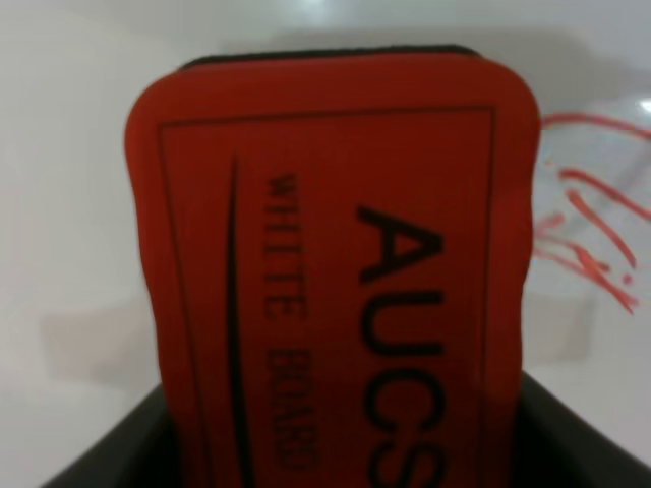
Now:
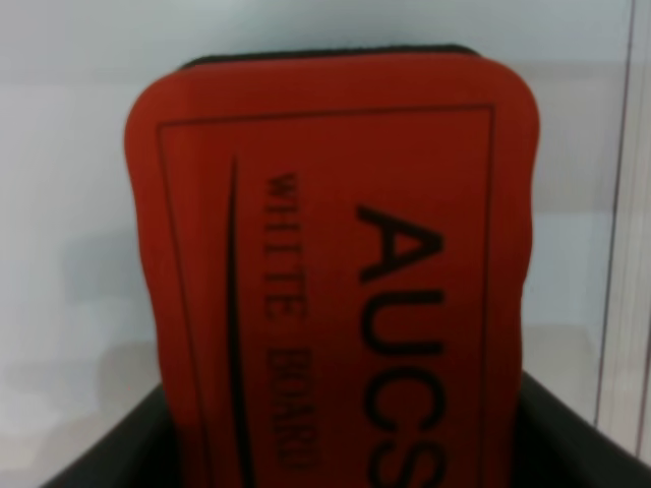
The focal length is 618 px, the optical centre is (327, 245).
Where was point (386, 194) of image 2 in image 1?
moved
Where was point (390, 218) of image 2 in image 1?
moved
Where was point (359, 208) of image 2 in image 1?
moved
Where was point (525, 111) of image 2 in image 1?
moved
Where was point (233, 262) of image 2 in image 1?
moved
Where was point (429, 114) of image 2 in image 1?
moved
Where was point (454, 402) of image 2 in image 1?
moved
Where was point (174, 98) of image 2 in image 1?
moved
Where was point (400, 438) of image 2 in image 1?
moved
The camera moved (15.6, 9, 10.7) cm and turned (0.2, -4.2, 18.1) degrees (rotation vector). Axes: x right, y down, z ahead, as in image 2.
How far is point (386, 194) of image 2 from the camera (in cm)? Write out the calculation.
Match in image 1: it moved, so can't triangulate
Estimated depth ≈ 8.8 cm
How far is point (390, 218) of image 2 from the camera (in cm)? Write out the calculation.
Match in image 1: it moved, so can't triangulate
Estimated depth ≈ 8.9 cm
